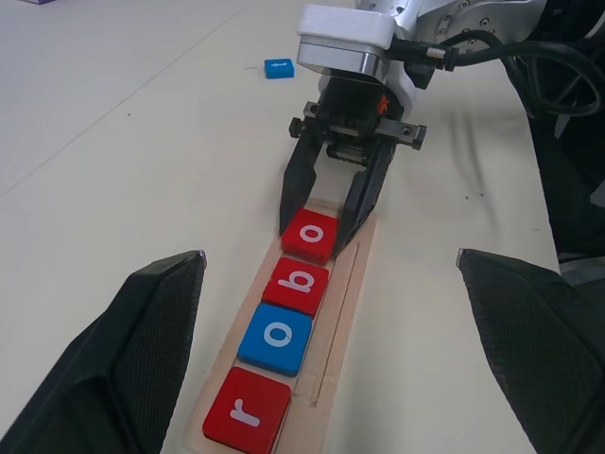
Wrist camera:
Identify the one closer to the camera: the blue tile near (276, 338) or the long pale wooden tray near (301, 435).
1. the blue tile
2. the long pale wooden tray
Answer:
2.
